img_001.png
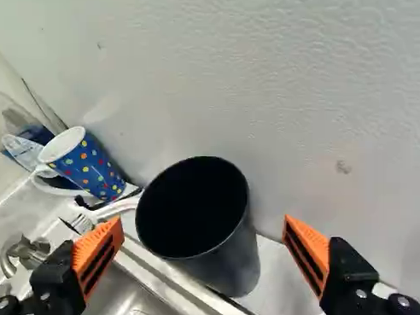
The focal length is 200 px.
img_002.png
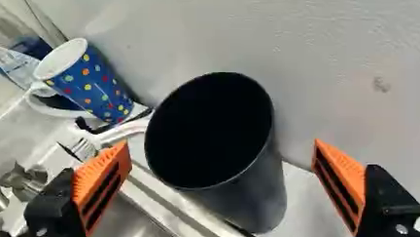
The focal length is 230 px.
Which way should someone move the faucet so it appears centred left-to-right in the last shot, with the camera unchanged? right
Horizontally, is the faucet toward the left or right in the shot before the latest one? left
